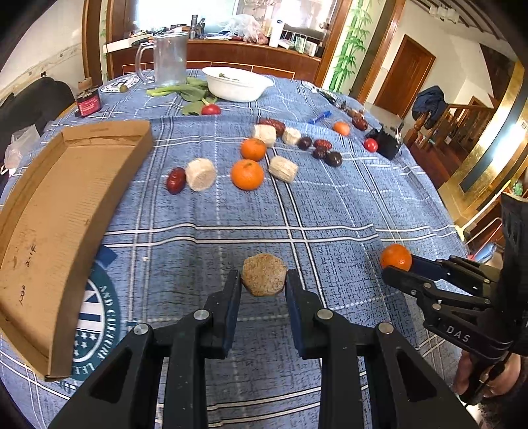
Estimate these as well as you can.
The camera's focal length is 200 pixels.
What would you say the width of the orange located at (246, 173) is?
Answer: Approximately 0.036 m
Given the shallow brown cardboard tray located at (98, 176) and the white bowl located at (250, 85), return the one closer to the camera.
Answer: The shallow brown cardboard tray
